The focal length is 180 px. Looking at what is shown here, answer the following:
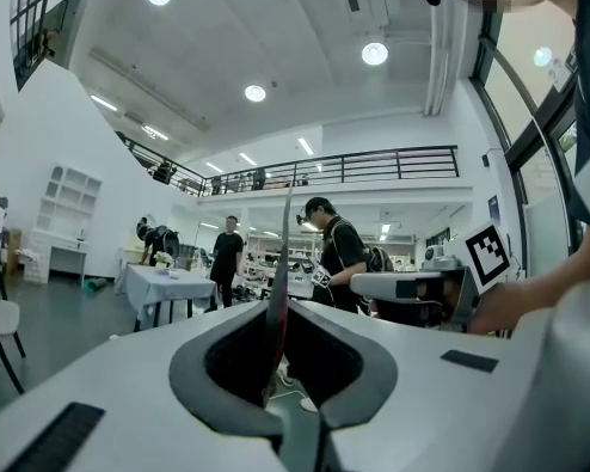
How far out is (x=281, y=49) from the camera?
10.920 feet

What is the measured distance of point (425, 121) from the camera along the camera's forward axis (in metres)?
3.77

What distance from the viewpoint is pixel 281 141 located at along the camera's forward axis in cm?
660.1

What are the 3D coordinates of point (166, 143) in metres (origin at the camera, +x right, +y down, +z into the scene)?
(-6.266, -4.423, 6.845)

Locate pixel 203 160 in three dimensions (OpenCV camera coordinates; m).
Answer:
(-4.679, -3.830, 8.050)

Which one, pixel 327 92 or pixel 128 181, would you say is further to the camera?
pixel 327 92

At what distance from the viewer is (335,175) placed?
185.32 inches

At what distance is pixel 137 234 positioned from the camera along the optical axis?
10.519 ft

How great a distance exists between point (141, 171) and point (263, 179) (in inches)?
140.14

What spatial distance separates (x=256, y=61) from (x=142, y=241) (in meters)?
5.68

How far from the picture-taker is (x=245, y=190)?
596.2 centimetres

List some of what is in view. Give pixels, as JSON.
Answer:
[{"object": "tea bag", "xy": [280, 250]}]

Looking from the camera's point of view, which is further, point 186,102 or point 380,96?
point 186,102

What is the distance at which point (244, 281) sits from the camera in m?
5.14

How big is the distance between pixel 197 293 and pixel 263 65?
5.86 metres

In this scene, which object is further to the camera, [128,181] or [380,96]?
[380,96]

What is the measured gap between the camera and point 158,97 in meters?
4.18

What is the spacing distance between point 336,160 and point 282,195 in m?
1.79
